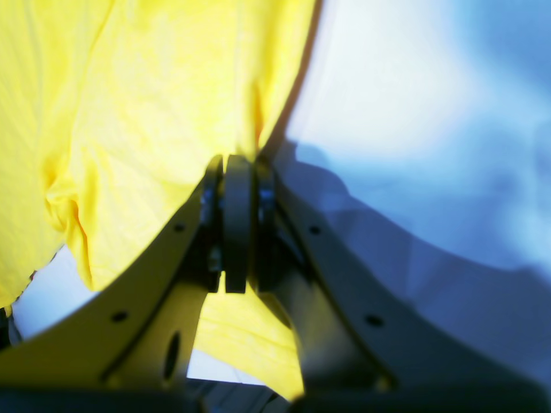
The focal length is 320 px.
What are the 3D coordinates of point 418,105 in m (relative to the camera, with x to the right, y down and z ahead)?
(0.043, -0.031, 0.101)

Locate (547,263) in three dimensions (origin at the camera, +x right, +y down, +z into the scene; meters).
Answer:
(0.079, 0.016, 0.099)

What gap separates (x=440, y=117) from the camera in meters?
0.10

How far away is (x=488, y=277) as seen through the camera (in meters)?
0.11

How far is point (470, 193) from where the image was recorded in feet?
0.34

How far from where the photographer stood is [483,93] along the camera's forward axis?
3.63 inches

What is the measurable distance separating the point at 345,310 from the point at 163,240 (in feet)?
0.15

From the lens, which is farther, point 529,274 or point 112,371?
point 529,274

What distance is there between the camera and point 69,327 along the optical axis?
5.2 centimetres

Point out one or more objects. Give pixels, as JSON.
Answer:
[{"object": "cloth", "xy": [107, 115]}]

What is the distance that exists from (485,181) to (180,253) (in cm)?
9.0

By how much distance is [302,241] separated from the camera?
0.264 ft

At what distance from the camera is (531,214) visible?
9.7 cm

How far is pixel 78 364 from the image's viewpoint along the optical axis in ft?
0.15

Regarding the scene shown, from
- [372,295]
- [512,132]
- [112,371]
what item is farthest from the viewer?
[512,132]

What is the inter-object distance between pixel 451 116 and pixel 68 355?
0.364ft

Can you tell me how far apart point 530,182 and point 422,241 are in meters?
0.03

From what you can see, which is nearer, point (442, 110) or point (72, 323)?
point (72, 323)
